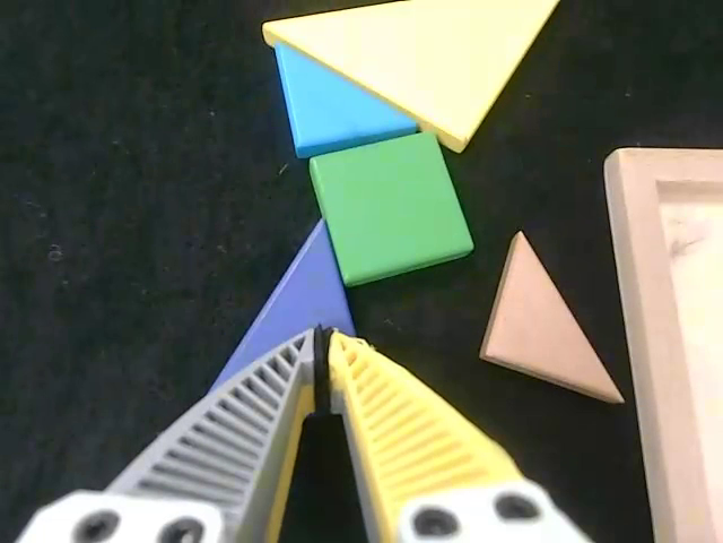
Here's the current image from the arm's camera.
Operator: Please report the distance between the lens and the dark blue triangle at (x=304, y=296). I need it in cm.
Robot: 12.6 cm
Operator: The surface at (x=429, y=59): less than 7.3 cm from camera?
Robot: nope
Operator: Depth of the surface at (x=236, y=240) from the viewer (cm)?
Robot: 14.0 cm
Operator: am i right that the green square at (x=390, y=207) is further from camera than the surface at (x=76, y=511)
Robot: yep
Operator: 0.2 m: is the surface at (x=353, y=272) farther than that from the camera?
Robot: nope
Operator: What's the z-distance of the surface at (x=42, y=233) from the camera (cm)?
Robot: 13.8 cm
